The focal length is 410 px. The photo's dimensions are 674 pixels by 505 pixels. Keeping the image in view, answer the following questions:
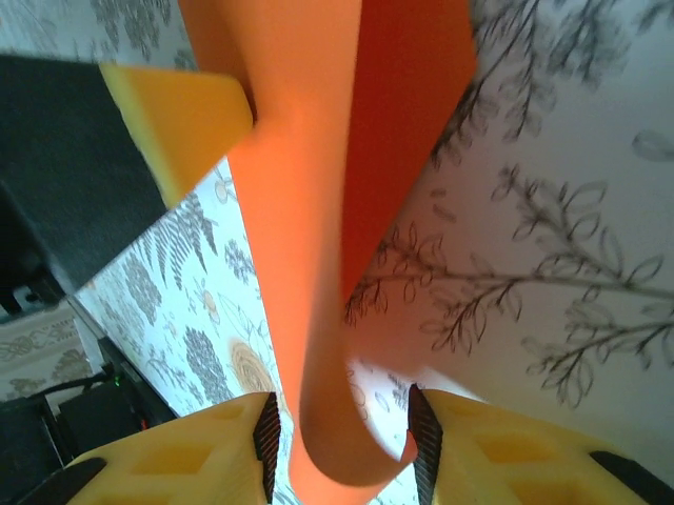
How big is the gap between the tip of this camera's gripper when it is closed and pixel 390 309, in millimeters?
28

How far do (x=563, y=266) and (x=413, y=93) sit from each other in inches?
1.67

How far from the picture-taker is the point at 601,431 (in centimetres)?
7.7

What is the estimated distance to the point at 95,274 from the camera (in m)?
0.102

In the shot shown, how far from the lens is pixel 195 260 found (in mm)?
197

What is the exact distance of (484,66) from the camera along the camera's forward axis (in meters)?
0.071

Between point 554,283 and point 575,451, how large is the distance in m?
0.028

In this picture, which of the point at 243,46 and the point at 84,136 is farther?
the point at 243,46

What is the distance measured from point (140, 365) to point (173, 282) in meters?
0.198

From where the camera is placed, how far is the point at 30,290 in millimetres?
107

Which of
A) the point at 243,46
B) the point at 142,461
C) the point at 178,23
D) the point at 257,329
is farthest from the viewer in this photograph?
the point at 257,329

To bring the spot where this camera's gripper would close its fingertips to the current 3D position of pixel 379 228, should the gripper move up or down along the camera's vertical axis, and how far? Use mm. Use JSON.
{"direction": "up", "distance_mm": 41}

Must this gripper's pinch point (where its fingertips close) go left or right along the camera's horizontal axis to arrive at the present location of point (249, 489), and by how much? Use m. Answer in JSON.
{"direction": "left", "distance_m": 0.017}

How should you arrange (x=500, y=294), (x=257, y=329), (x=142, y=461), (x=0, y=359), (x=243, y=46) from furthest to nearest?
(x=0, y=359), (x=257, y=329), (x=243, y=46), (x=500, y=294), (x=142, y=461)

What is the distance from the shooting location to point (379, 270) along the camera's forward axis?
0.351 feet

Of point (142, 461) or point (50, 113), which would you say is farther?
point (50, 113)

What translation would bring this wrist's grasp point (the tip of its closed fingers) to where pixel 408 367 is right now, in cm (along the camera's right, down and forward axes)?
(1.7, -0.4, 1.8)

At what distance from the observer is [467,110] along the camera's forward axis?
0.076 metres

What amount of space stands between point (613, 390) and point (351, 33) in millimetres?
86

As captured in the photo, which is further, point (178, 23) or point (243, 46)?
point (178, 23)

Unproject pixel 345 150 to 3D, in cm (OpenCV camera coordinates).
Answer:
(0.1, -2.4, 9.6)

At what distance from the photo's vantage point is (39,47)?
0.275 metres

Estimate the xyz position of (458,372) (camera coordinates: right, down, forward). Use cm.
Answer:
(2.9, 2.9, 9.9)

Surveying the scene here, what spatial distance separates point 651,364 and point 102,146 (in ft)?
0.384

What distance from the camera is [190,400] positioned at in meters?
0.291

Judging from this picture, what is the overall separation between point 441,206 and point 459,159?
1.1 cm

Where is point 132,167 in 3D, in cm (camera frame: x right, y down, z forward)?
(-4.9, -2.0, 9.7)
